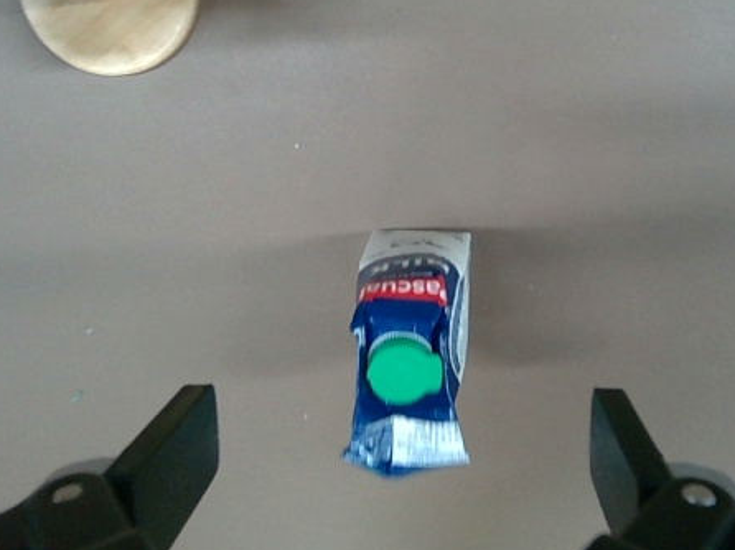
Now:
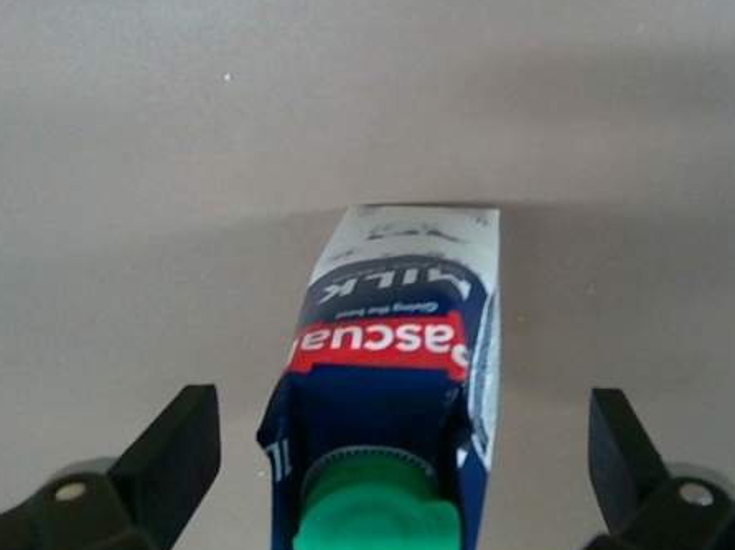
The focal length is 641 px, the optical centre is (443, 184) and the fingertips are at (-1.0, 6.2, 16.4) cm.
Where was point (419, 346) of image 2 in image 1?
[424, 291]
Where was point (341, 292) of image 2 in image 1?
[382, 270]
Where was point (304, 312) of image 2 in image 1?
[360, 281]
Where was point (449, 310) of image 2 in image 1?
[438, 275]
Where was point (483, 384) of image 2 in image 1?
[457, 332]
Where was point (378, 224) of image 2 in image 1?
[394, 239]
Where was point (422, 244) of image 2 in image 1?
[423, 248]
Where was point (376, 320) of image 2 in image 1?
[402, 280]
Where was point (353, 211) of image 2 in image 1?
[376, 232]
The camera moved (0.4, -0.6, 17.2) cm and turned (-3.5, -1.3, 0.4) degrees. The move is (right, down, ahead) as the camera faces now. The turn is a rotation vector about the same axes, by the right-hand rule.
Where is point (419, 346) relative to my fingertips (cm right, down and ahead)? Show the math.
In image 1: (424, 291)
Lens distortion: small
Corrected for the turn = (424, 291) rotated by (3.5, 1.3, -0.4) degrees = (439, 251)
Disparity in y = 251 - 346 = -95 px
Pixels from centre = 251 - 184 = 67 px
Depth = (focal length · move down - pixels from centre · move ahead) / disparity = (641 · (-0.6) - 67 · 17.2) / (-95) = (-384.6 - 1152.4) / (-95) = -1537 / (-95) = 16.2 cm
Right of the camera = (x - centre x) · depth / focal length = (419 - 443) · 16.2 / 641 = -0.6 cm
Down from the camera = (y - centre y) · depth / focal length = (346 - 184) · 16.2 / 641 = 4.1 cm
Offset = (right, down, depth) - fingertips = (-0.6, 4.1, 16.2) - (-1.0, 6.2, 16.4) = (0.4, -2.1, -0.2) cm
Between the fingers? no
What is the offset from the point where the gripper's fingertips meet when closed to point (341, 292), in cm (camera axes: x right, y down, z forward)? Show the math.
In image 1: (382, 270)
Lens distortion: small
Corrected for the turn = (382, 270) rotated by (3.5, 1.3, -0.4) degrees = (397, 231)
Disparity in y = 231 - 292 = -61 px
Pixels from centre = 231 - 184 = 47 px
Depth = (focal length · move down - pixels from centre · move ahead) / disparity = (641 · (-0.6) - 47 · 17.2) / (-61) = (-384.6 - 808.4) / (-61) = -1193 / (-61) = 19.6 cm
Right of the camera = (x - centre x) · depth / focal length = (341 - 443) · 19.6 / 641 = -3.1 cm
Down from the camera = (y - centre y) · depth / focal length = (292 - 184) · 19.6 / 641 = 3.3 cm
Offset = (right, down, depth) - fingertips = (-3.1, 3.3, 19.6) - (-1.0, 6.2, 16.4) = (-2.1, -2.9, 3.2) cm
Between the fingers? no
